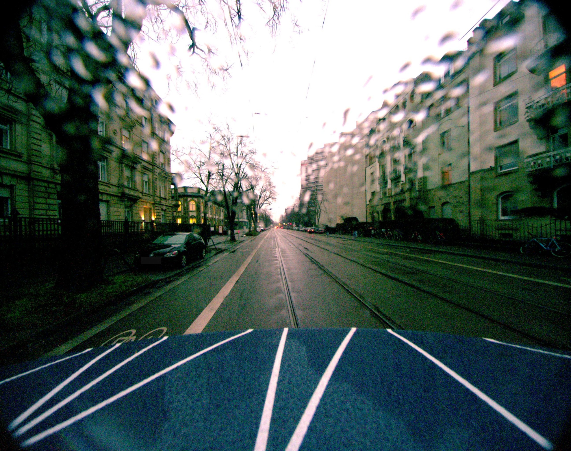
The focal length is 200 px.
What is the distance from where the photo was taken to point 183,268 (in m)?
8.42

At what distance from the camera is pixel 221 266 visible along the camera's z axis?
9.13 meters

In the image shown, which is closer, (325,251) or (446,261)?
(446,261)

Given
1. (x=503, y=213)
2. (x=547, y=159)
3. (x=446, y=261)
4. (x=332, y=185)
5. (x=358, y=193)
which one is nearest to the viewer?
(x=446, y=261)

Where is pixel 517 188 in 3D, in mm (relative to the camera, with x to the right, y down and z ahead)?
(16503, -2772, 14312)

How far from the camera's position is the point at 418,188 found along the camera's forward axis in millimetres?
23406

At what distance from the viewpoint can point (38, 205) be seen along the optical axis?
40.5 ft

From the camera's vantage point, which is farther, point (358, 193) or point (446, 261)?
point (358, 193)

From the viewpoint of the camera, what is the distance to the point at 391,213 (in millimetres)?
28953

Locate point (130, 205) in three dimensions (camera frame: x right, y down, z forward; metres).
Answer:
(-16.11, -2.33, 20.68)

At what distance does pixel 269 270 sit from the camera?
7741 millimetres

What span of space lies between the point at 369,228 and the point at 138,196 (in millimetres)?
26901

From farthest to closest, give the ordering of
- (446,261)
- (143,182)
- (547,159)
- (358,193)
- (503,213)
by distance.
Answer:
(358,193) > (143,182) > (503,213) > (547,159) > (446,261)

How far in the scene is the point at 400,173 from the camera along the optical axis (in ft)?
86.5

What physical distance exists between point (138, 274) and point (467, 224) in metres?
24.3

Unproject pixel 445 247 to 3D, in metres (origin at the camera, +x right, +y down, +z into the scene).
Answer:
(10.27, 1.27, 12.99)

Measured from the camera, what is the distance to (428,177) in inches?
882

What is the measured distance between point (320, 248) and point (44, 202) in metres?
18.1

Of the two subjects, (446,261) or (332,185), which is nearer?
(446,261)

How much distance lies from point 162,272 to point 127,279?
1186mm

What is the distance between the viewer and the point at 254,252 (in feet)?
44.4

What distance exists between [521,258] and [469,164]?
12.9 m

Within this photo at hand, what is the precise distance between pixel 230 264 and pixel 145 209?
69.0ft
